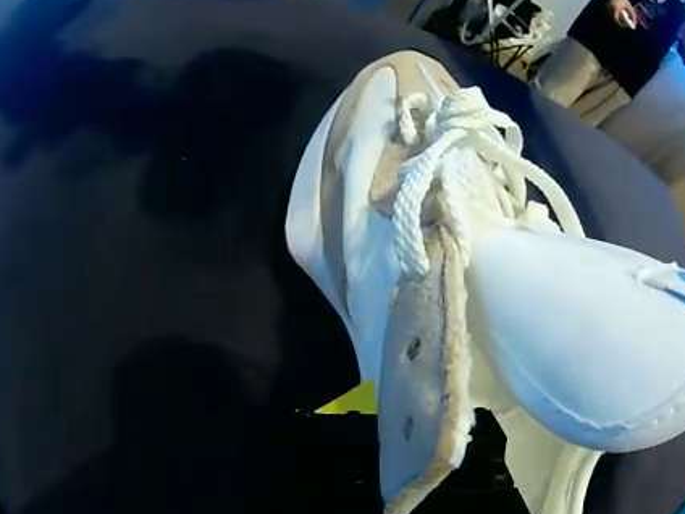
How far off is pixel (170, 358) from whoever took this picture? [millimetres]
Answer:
148 millimetres
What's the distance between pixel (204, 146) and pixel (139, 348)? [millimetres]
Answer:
128 millimetres
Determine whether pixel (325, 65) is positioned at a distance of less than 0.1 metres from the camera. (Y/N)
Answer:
N
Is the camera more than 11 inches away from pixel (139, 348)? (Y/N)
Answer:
N
